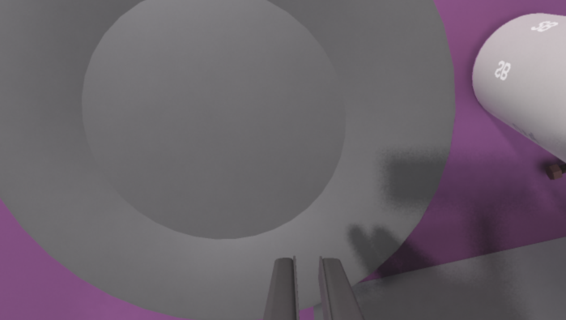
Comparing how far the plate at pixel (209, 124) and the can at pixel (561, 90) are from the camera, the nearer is the can.
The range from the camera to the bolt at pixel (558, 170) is 23 centimetres.
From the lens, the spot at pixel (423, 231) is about 25 centimetres away.
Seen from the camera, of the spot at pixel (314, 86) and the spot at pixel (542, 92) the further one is the spot at pixel (314, 86).
